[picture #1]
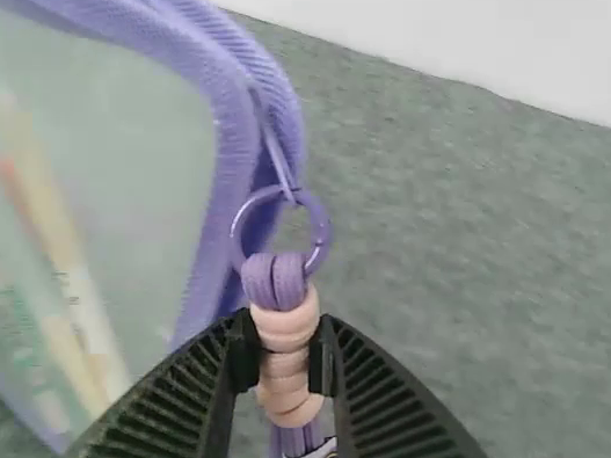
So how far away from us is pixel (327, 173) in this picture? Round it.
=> I'd estimate 16 inches.
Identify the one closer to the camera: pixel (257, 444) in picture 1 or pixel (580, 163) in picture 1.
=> Looks like pixel (257, 444) in picture 1.
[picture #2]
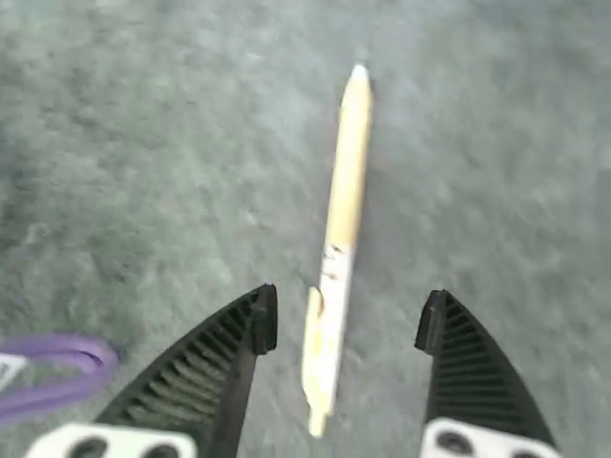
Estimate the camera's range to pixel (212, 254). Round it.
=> Approximately 7 inches.
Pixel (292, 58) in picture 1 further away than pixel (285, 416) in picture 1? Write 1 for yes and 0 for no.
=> 1
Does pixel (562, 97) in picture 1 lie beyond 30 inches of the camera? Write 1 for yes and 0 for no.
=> 0
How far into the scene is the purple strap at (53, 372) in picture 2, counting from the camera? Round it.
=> It's 7 inches away.
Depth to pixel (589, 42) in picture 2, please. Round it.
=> About 7 inches from the camera.
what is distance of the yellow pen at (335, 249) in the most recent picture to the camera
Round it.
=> About 7 inches from the camera.
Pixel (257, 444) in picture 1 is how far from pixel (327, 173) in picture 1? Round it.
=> Looks like 8 inches.
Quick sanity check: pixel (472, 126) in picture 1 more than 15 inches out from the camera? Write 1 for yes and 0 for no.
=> 1
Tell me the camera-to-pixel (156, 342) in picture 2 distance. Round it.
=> About 7 inches from the camera.
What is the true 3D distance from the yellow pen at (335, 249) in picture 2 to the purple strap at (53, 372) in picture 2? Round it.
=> Approximately 5 inches.
